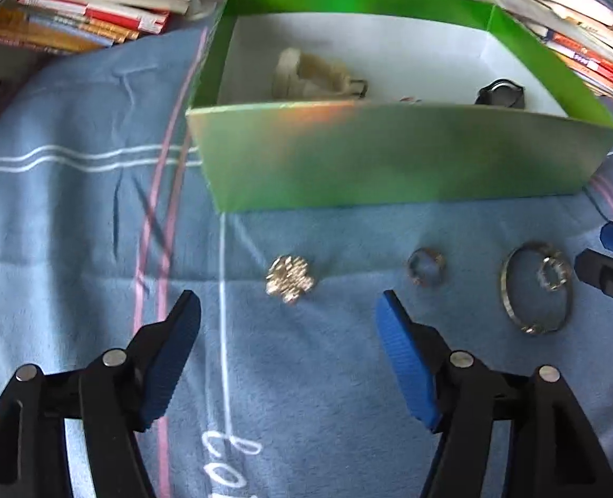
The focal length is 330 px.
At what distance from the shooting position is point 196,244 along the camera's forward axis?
16.9 cm

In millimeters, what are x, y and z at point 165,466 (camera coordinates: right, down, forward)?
(-60, 100, 111)

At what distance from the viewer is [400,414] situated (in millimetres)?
129

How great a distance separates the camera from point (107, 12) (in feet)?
0.81

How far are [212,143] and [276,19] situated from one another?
201 millimetres

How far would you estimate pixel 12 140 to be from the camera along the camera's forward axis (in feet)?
0.70

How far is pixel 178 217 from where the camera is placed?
177 millimetres

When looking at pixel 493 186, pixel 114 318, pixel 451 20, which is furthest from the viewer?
pixel 451 20

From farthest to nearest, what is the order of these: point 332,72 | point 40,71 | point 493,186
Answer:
point 40,71 → point 332,72 → point 493,186

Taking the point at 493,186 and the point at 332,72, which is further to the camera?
the point at 332,72

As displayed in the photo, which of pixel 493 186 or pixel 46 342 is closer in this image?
pixel 46 342

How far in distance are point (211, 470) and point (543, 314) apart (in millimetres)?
190

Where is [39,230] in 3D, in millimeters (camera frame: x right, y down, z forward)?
(-178, -7, 162)

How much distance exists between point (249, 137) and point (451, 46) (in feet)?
0.94

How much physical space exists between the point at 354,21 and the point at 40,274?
33.1 cm

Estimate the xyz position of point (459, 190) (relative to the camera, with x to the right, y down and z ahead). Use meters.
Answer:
(0.092, -0.033, 0.176)

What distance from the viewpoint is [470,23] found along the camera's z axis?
24.7 cm

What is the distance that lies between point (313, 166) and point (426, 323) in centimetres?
9.4

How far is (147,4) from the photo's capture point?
256 millimetres

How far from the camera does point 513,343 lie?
5.63 inches

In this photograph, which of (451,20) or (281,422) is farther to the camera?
(451,20)

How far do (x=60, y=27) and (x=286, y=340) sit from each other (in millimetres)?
430

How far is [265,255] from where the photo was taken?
0.549 ft
